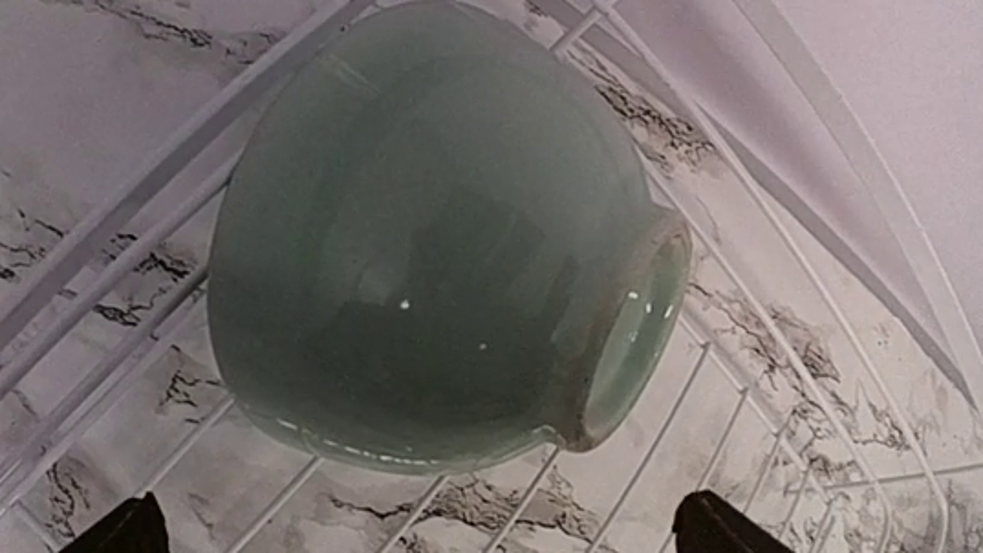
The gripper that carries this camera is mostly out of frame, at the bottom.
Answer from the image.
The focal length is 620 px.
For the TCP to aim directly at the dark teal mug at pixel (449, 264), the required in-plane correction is 0.5 cm to the right and 3.8 cm up.
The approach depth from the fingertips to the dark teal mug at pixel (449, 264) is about 2.7 cm.
